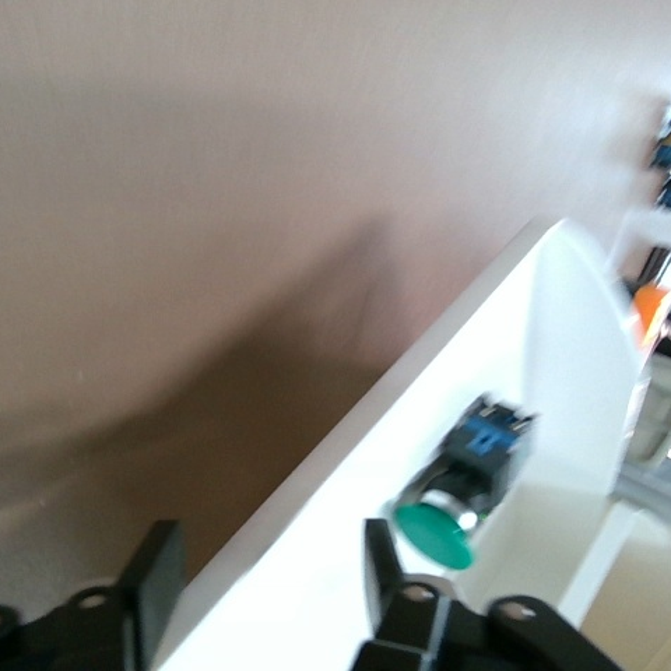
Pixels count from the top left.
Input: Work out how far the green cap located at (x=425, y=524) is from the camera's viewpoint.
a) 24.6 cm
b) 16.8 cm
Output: a
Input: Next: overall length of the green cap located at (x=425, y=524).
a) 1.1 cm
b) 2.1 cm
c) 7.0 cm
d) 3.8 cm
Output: d
